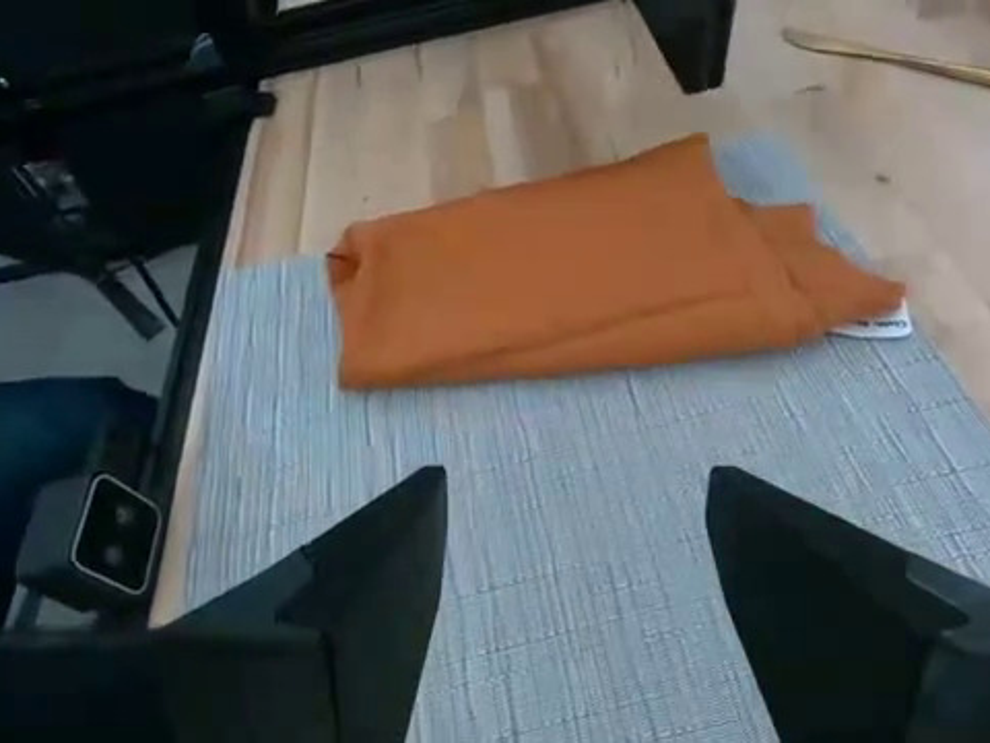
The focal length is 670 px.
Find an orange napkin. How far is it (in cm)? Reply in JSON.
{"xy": [607, 267], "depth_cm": 35.0}
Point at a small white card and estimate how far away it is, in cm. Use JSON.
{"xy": [892, 327], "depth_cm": 31.7}
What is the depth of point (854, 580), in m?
0.068
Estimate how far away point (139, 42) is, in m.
0.565
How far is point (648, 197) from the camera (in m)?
0.372
